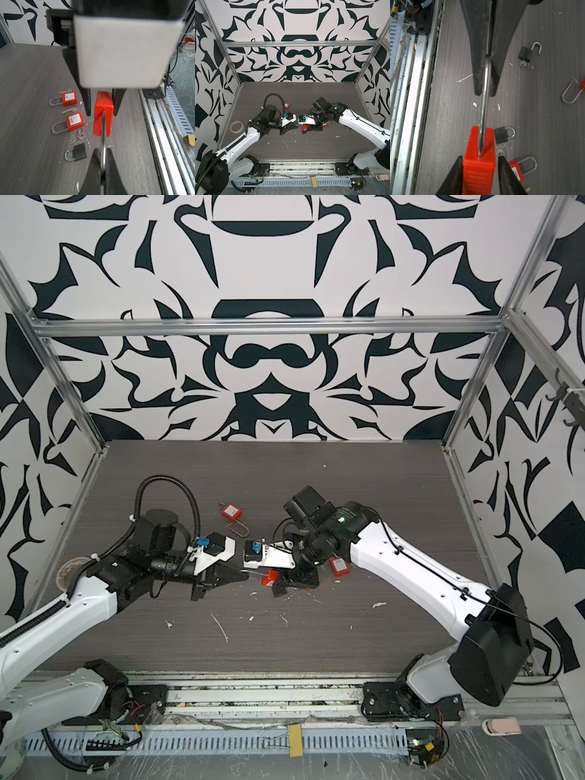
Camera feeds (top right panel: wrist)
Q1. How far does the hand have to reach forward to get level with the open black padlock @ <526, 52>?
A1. 24.1 centimetres

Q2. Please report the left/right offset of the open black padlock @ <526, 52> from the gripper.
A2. right 12.0 centimetres

